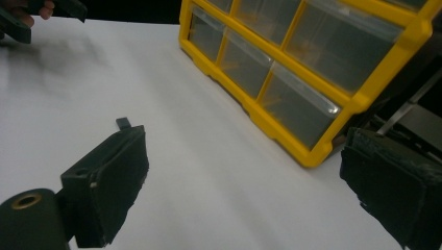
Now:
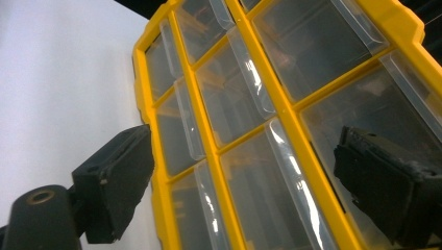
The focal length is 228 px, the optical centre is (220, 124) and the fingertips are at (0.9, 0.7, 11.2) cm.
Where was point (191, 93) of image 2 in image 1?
[241, 31]
